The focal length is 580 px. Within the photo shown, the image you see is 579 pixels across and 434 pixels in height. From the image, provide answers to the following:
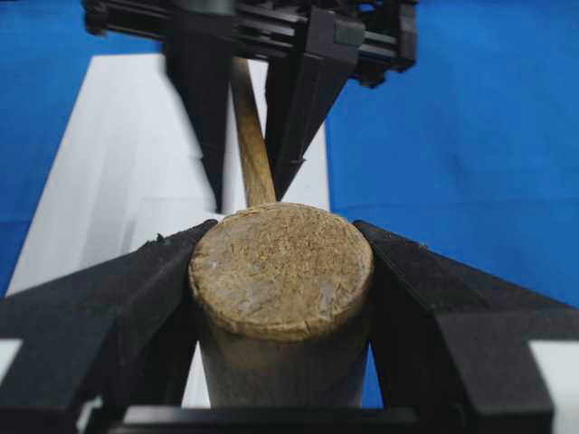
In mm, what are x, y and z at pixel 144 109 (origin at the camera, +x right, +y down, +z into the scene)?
(-123, -95, 525)

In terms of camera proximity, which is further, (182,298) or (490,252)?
(490,252)

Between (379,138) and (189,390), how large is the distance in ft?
0.871

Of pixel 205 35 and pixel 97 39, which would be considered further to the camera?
pixel 97 39

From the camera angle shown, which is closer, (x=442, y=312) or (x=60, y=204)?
(x=442, y=312)

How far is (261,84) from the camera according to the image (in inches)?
21.26

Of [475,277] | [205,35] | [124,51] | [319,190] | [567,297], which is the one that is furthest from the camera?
[124,51]

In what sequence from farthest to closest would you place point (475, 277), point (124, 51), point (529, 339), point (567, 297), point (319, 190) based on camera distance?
1. point (124, 51)
2. point (319, 190)
3. point (567, 297)
4. point (475, 277)
5. point (529, 339)

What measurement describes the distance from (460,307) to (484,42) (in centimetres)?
53.8

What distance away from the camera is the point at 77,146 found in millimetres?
499

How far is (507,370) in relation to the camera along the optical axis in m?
0.082

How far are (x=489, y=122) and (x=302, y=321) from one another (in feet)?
1.433

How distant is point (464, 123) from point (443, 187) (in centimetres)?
8.0

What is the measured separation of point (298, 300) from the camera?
0.369ft

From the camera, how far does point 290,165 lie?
0.215m

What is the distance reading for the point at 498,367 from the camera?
8.4cm

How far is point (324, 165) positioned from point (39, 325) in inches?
15.25

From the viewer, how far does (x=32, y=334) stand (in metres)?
0.091

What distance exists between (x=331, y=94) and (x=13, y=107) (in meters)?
0.436

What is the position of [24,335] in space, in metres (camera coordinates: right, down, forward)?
(-0.040, 0.019, 0.091)

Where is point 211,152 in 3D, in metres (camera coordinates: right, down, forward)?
(-0.023, -0.021, 0.196)

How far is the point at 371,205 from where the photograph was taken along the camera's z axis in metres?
0.440

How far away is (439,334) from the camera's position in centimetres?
9.1
